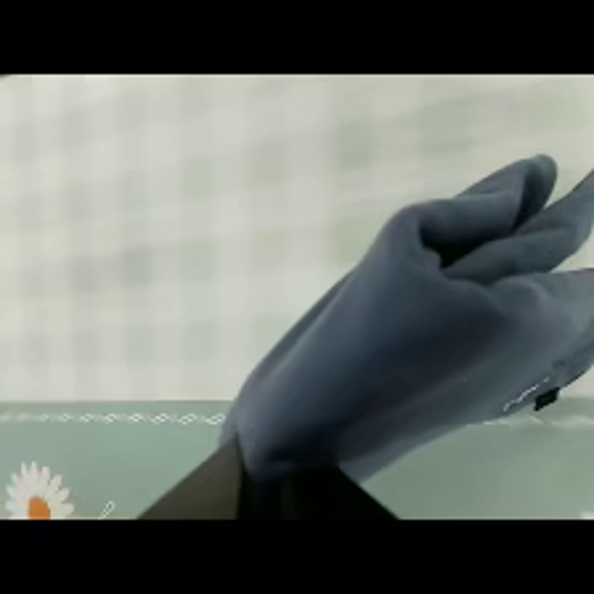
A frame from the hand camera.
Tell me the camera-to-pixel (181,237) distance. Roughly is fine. Depth: 24 in.
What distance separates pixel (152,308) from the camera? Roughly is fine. The depth is 25 in.
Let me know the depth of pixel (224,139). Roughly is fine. It's about 23 in away.
